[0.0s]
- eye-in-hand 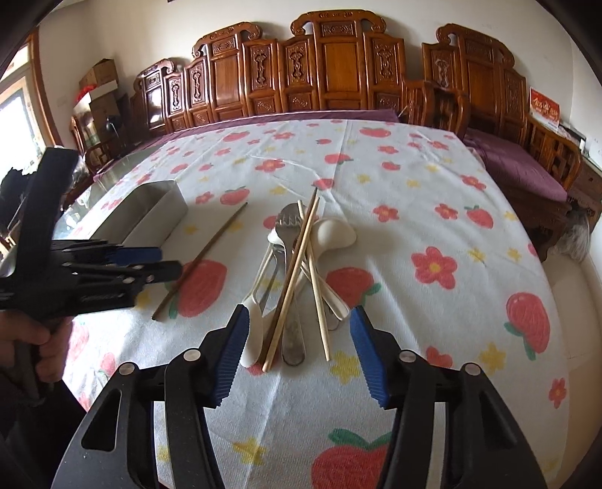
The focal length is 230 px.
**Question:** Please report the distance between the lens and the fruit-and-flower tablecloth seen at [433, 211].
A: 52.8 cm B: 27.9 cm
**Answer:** B

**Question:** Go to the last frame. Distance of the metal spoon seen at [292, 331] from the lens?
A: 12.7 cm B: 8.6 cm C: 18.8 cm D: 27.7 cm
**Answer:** C

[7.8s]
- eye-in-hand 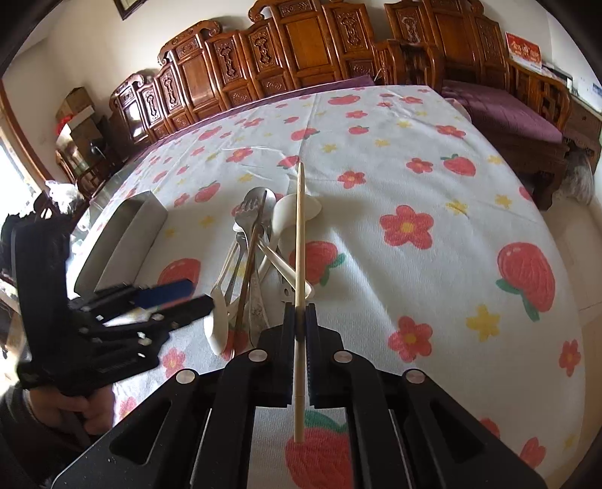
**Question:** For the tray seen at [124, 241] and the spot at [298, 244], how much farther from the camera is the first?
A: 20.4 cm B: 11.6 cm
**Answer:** B

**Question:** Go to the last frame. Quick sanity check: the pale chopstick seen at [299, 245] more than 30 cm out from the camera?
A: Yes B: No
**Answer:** B

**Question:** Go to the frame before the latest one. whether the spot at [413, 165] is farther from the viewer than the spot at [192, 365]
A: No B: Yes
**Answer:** B

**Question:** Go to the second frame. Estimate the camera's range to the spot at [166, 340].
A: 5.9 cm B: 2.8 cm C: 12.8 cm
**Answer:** C

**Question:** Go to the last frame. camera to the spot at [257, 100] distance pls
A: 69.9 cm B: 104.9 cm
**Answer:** B

